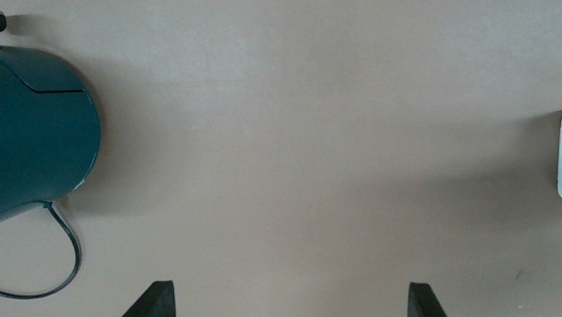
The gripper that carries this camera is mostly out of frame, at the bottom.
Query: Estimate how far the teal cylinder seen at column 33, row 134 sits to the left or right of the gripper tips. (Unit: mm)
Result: Roughly 313 mm left.
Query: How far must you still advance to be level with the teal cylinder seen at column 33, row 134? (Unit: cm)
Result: The teal cylinder seen at column 33, row 134: 29.0 cm.
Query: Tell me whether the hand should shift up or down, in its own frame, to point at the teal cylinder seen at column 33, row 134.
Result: Go up.
